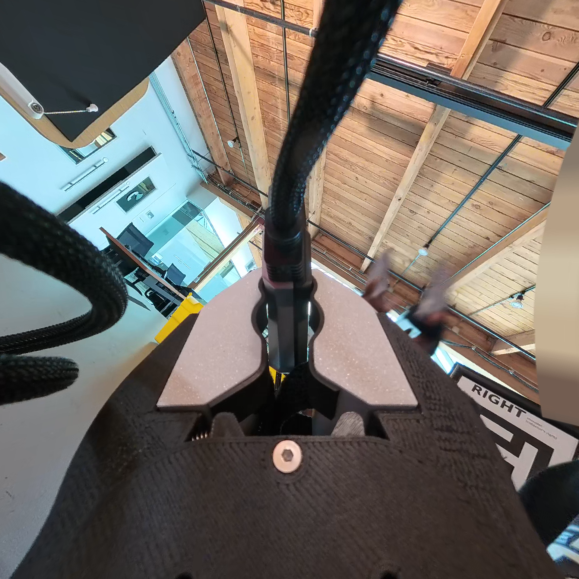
distance camera pixel (326, 127)
Use meters.

0.05 m.

Need to know the nearer one: pixel (50, 358) or pixel (462, 327).

Pixel (50, 358).

Depth reading at pixel (465, 247) (meters)?

3.11 m.

